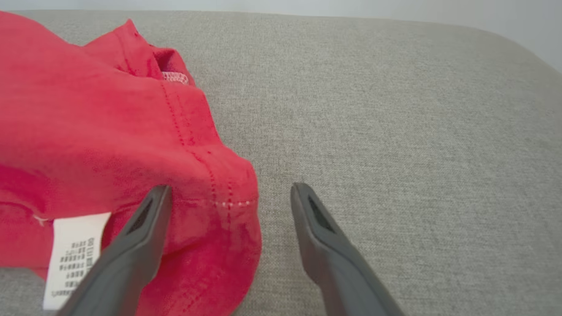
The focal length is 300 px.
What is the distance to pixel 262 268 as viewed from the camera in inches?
4.86

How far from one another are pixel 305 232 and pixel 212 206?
0.032 meters

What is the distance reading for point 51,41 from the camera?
0.474 feet

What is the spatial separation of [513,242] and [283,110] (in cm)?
13.4

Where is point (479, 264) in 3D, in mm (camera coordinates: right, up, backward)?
(86, -46, -141)

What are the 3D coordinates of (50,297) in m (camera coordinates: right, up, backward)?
(-0.079, -0.049, -0.093)

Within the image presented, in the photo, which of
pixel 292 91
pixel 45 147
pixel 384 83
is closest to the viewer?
pixel 45 147

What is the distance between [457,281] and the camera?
0.438 ft

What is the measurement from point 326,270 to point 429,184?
112mm

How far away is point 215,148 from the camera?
118mm

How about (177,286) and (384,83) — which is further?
(384,83)

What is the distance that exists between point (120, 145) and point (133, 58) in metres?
0.094

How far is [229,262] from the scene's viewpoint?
0.344 ft

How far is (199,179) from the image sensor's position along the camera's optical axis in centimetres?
9.8

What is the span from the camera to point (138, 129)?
116mm

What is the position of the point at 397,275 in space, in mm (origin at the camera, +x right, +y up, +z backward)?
(48, -49, -132)

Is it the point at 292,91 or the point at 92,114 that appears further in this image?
the point at 292,91

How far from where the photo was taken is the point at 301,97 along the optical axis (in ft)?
0.681

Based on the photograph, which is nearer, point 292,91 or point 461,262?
point 461,262

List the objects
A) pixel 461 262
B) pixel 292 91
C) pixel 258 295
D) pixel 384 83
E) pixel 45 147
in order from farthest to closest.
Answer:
pixel 384 83 > pixel 292 91 > pixel 461 262 > pixel 258 295 > pixel 45 147

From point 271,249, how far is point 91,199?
0.246 ft

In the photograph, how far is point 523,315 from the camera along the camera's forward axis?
128 millimetres

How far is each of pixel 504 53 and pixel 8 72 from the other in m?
0.415
